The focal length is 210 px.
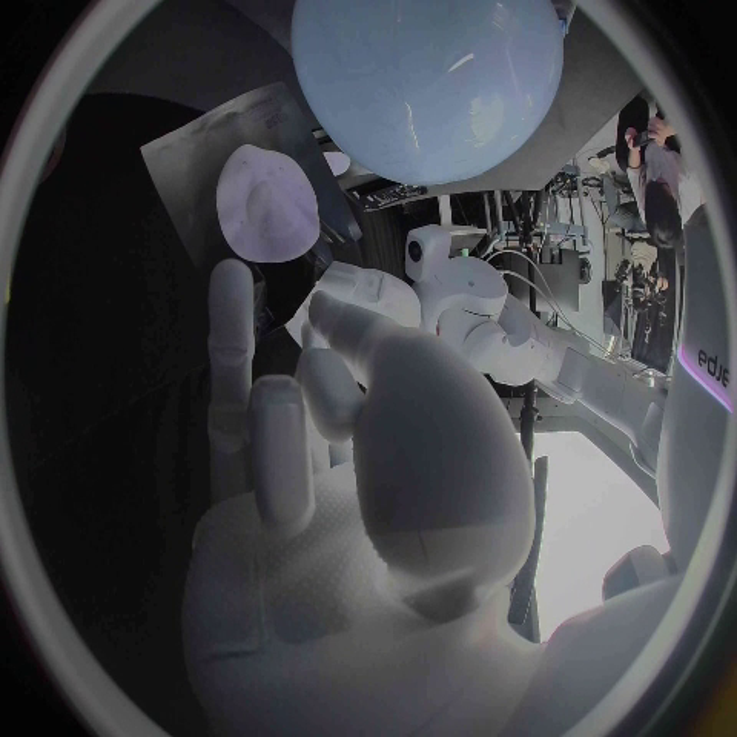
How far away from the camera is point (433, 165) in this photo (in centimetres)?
9.9

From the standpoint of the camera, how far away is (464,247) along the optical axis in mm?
1701

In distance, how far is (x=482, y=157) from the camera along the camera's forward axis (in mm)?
89

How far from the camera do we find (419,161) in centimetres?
9.9

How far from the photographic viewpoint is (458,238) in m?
1.424

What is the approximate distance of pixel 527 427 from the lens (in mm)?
523

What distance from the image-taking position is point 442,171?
10.3cm
